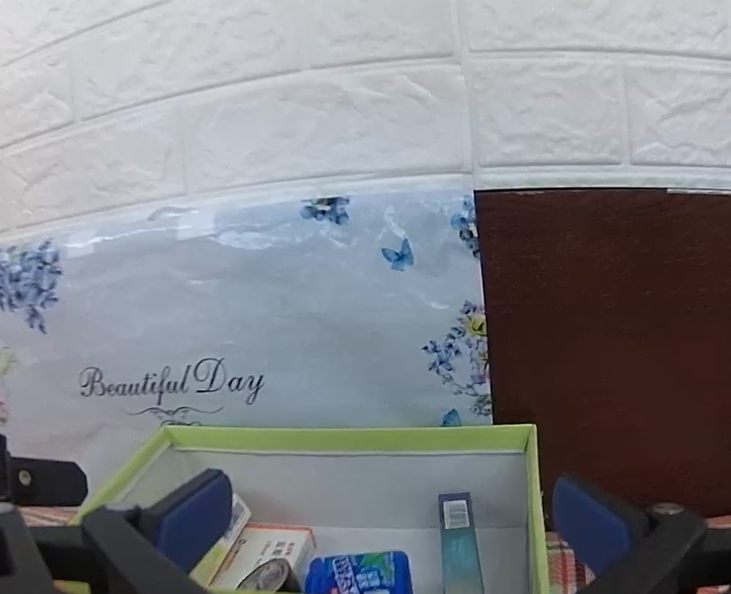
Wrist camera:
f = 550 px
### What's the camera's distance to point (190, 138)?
The camera depth at point (190, 138) is 376 mm.

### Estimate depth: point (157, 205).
The picture puts point (157, 205) at a depth of 392 mm.

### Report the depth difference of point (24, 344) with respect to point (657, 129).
Along the optical axis, point (24, 344) is offset behind point (657, 129) by 107 mm.

